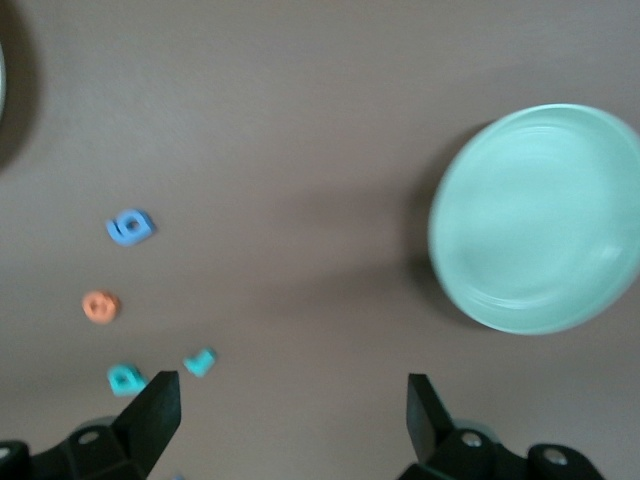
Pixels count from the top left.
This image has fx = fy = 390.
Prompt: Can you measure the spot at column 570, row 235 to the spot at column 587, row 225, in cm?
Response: 1.7 cm

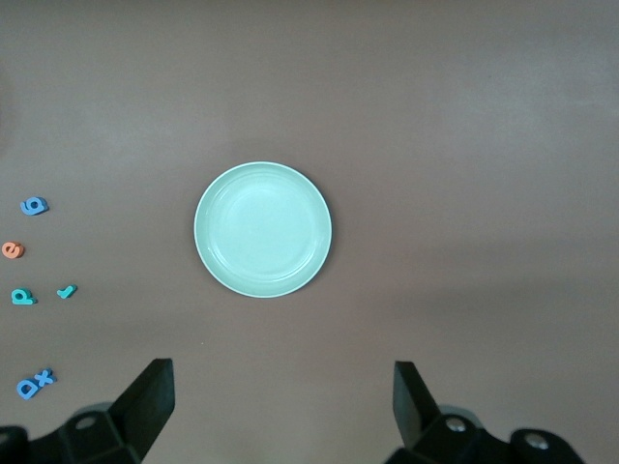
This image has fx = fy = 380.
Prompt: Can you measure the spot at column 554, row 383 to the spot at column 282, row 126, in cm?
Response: 59.2 cm

